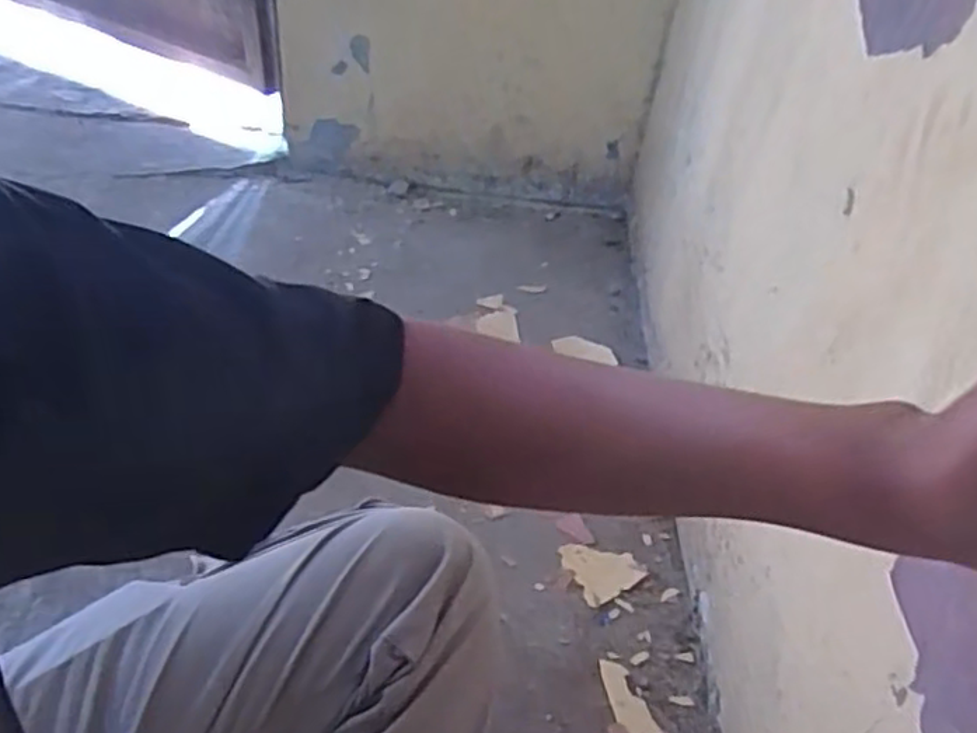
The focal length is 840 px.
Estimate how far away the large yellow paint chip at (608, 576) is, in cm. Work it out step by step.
Endpoints: (567, 544), (607, 604)
Actual size ≈ 7.9 cm
Size in the image = √((607 − 567)² + (604 − 544)²) = 72 px
Distance = focal length × actual size ÷ size in the image = 840 × 7.9 ÷ 72 = 92.2 cm
